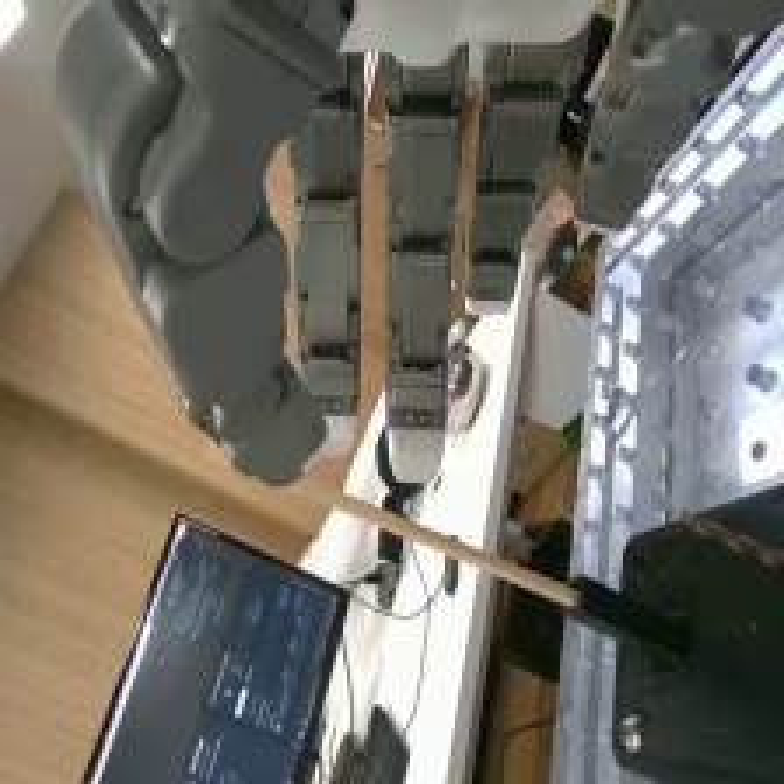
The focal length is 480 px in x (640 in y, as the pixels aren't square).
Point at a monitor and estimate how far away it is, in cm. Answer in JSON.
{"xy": [225, 680], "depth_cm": 79.1}
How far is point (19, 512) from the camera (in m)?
2.29
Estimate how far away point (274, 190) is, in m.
3.23
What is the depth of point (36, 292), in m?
2.50
